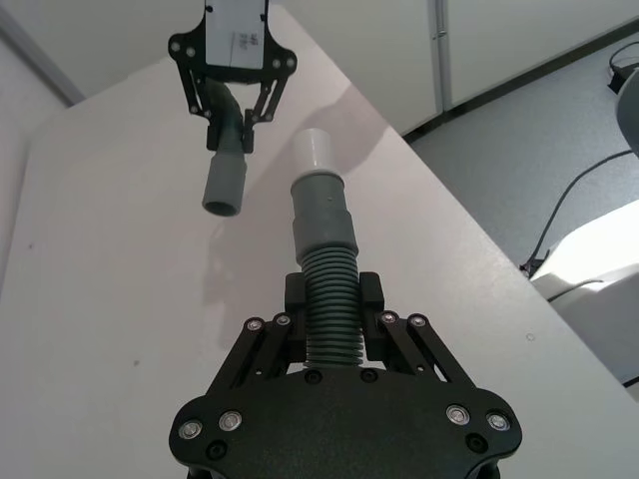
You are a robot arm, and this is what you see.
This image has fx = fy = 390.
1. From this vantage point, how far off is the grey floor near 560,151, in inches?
51.7 inches
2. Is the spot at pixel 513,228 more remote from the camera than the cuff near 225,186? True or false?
true
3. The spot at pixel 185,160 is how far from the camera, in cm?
56.8 centimetres
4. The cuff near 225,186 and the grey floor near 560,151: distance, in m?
1.391 metres
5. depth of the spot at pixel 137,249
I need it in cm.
44.5 centimetres
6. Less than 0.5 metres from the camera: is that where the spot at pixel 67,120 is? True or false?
false
